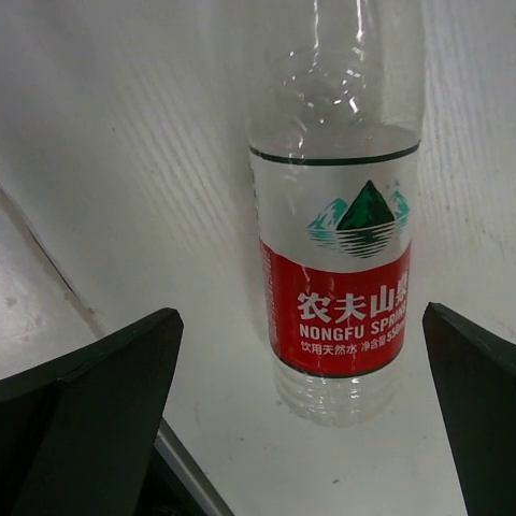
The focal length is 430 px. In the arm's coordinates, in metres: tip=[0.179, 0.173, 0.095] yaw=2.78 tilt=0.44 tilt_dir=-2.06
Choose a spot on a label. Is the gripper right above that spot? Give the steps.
Label: pixel (333, 215)
Going straight down, the gripper lands at: (300, 300)
Error right in the picture ≈ 0.012 m
Error up in the picture ≈ 0.034 m
Picture right, in the arm's axes = (cos(yaw), sin(yaw)) = (cos(2.78), sin(2.78)) = (-0.935, 0.354)
Picture up, in the arm's axes = (-sin(yaw), cos(yaw)) = (-0.354, -0.935)
Move = error right × picture right + error up × picture up = 0.012 × (-0.935, 0.354) + 0.034 × (-0.354, -0.935) = (-0.023, -0.028) m
Goal = tip + move = (0.179, 0.173) + (-0.023, -0.028) = (0.156, 0.145) m
Length of the move = √((-0.023)² + (-0.028)²) = 0.036 m
Lined up (within 0.02 m)? 0.036 ≥ 0.02, so no
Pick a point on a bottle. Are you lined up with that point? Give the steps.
Bottle: pixel (337, 72)
Going straight down, the gripper lands at: (300, 300)
Error right in the picture ≈ 0.019 m
Error up in the picture ≈ 0.078 m
Picture right, in the arm's axes = (cos(yaw), sin(yaw)) = (cos(2.78), sin(2.78)) = (-0.935, 0.354)
Picture up, in the arm's axes = (-sin(yaw), cos(yaw)) = (-0.354, -0.935)
Move = error right × picture right + error up × picture up = 0.019 × (-0.935, 0.354) + 0.078 × (-0.354, -0.935) = (-0.045, -0.066) m
Goal = tip + move = (0.179, 0.173) + (-0.045, -0.066) = (0.134, 0.107) m
Length of the move = √((-0.045)² + (-0.066)²) = 0.080 m
Lined up (within 0.02 m)? 0.080 ≥ 0.02, so no
